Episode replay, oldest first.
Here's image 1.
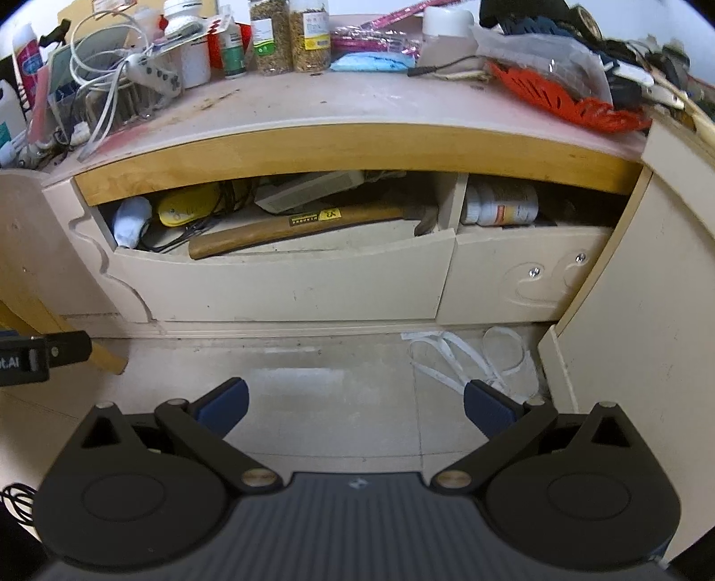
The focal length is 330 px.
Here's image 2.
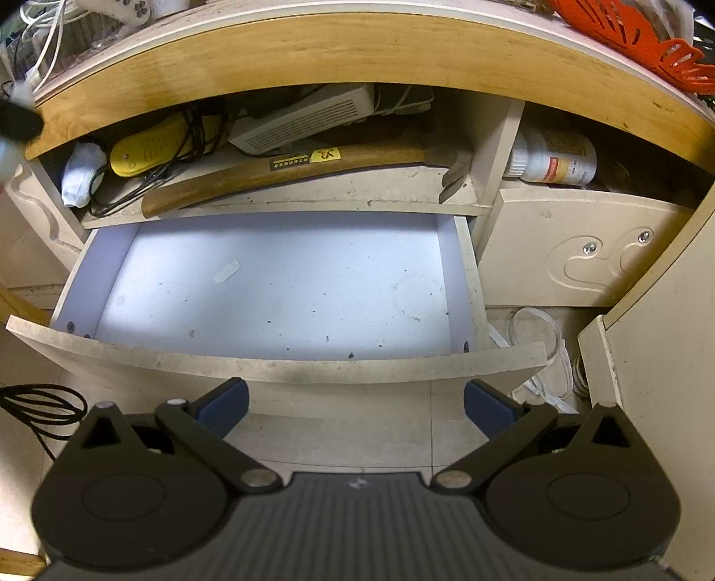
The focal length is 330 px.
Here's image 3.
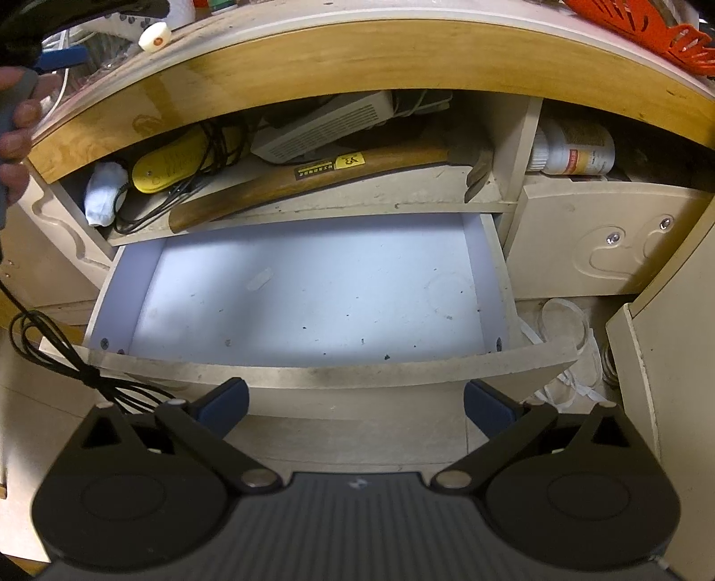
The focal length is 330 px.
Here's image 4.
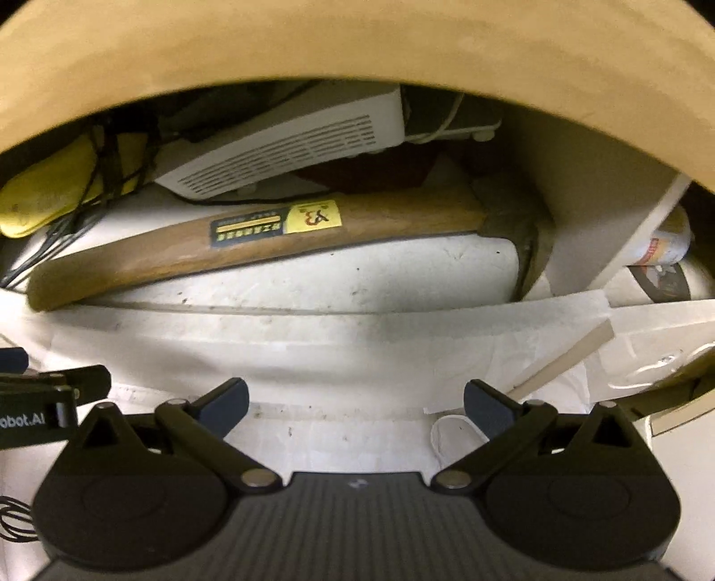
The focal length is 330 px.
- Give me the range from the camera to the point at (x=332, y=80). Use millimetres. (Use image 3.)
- 169 mm.
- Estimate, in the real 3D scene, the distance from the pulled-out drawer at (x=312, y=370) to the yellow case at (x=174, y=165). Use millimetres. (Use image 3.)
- 265 mm.
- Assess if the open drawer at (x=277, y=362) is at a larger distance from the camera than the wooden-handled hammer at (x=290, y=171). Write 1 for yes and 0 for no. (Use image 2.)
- 0
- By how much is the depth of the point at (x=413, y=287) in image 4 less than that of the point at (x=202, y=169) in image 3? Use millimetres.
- 151 mm.
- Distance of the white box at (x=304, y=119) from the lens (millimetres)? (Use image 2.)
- 273 mm.
